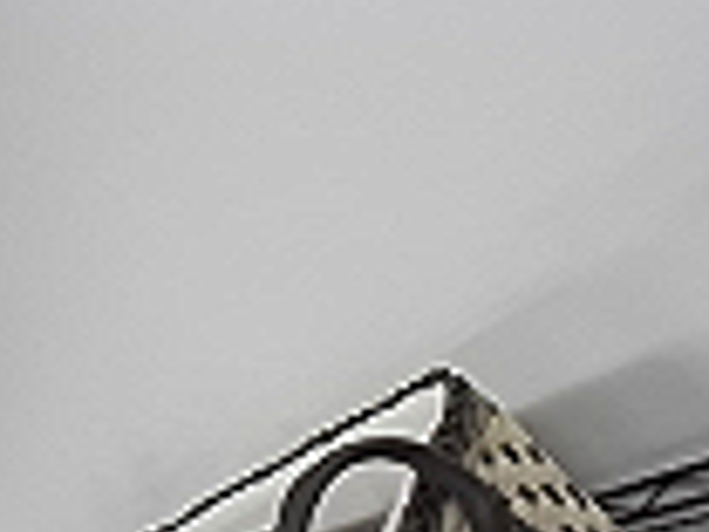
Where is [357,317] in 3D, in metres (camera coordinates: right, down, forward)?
(0.002, 0.039, 0.451)

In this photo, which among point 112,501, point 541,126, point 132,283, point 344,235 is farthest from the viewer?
point 112,501

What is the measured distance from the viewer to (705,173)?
314 millimetres

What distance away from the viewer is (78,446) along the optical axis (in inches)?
28.52

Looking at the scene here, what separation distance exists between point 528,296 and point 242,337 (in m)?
0.248

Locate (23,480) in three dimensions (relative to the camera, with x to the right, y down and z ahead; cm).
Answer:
(-49.9, 32.6, 83.4)

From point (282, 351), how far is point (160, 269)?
5.21 inches

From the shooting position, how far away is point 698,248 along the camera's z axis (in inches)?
13.10

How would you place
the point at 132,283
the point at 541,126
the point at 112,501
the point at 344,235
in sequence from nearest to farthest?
the point at 541,126, the point at 344,235, the point at 132,283, the point at 112,501

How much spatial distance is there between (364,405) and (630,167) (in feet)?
0.902

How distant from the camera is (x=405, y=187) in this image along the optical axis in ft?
1.247

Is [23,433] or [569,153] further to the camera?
[23,433]

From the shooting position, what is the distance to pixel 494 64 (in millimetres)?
325

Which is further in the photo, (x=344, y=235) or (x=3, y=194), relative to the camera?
(x=3, y=194)

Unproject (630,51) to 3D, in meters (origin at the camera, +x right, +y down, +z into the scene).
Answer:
(0.127, -0.100, 0.299)

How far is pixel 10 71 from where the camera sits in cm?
46.6

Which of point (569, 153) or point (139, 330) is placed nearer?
point (569, 153)

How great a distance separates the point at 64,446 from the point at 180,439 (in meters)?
0.220

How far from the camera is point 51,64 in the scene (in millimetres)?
448

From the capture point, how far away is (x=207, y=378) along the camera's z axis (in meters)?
0.567

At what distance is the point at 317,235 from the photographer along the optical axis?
42.7cm

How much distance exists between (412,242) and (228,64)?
0.549 ft

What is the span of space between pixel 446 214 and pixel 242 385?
0.909ft
